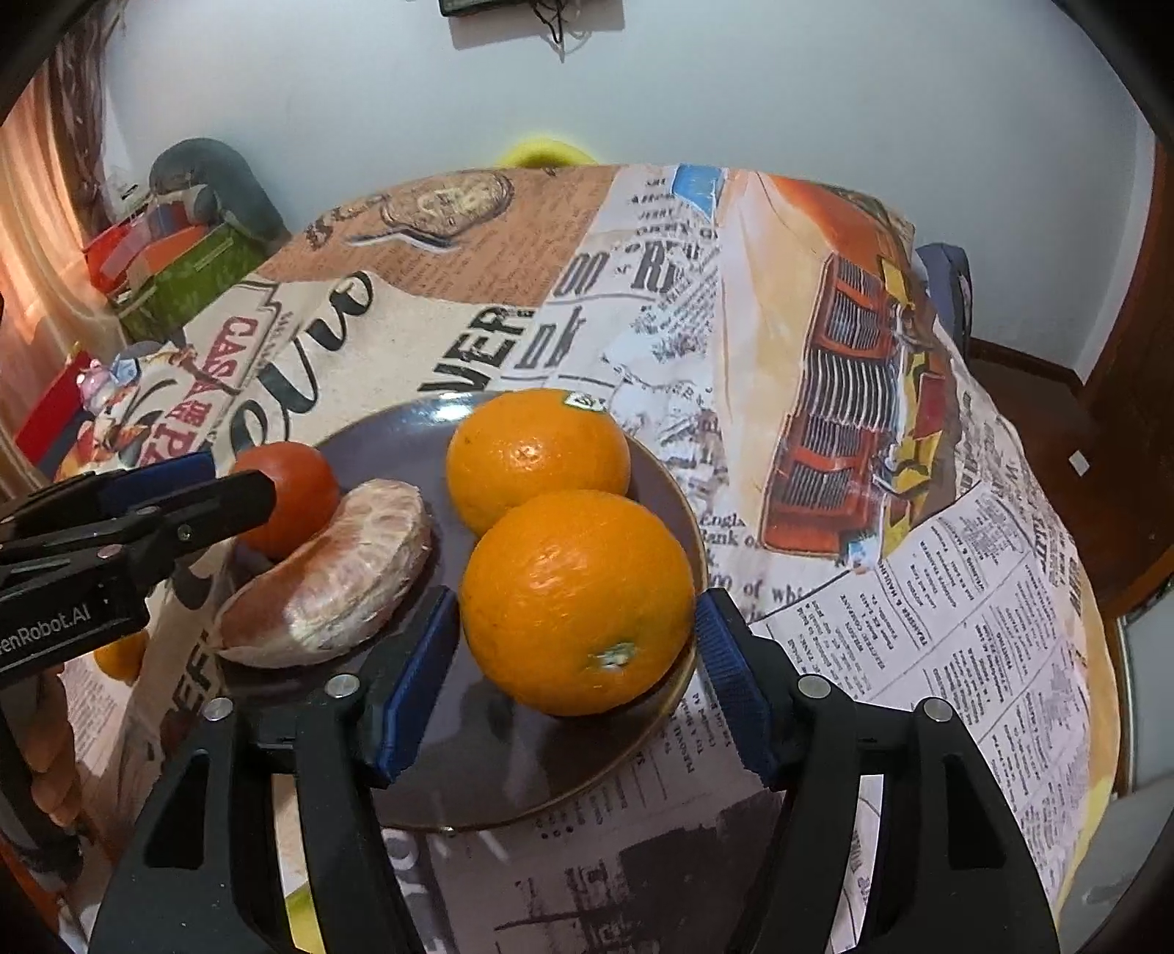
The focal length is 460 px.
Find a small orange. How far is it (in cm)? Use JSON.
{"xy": [577, 591], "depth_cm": 9.8}
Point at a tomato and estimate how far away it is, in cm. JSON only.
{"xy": [299, 472], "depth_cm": 15.0}
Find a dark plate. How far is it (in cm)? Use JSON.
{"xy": [495, 759], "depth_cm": 11.8}
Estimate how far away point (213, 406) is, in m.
0.261
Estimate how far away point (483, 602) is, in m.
0.103
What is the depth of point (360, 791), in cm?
5.1
